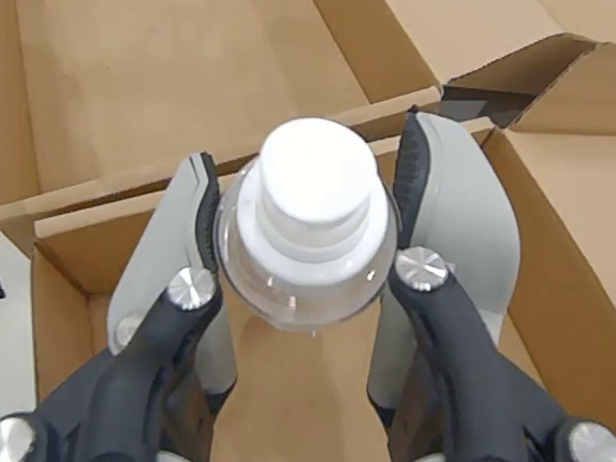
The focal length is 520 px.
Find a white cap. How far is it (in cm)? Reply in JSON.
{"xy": [314, 202], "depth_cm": 9.0}
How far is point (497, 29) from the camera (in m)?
0.338
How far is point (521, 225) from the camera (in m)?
0.248
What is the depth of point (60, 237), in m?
0.206
